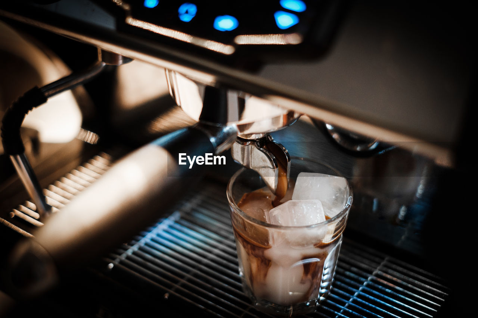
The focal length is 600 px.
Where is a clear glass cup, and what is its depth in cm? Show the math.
Position in the image: (286, 249)
Edge pixels: (291, 159), (293, 314)
Size in the image = √((293 − 291)² + (314 − 159)²) = 155 px
Physical size ≈ 10.1 cm
Depth = focal length × physical size / size in the image = 600 × 10.1 / 155 = 39.1 cm
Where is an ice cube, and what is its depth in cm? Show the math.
Position in the image: (296, 213)
Edge pixels: (264, 216), (323, 211)
Size in the image = √((323 − 264)² + (216 − 211)²) = 59 px
Physical size ≈ 3.7 cm
Depth = focal length × physical size / size in the image = 600 × 3.7 / 59 = 37.6 cm
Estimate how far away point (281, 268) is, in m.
0.380
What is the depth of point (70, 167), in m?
0.517
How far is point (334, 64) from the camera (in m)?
0.261
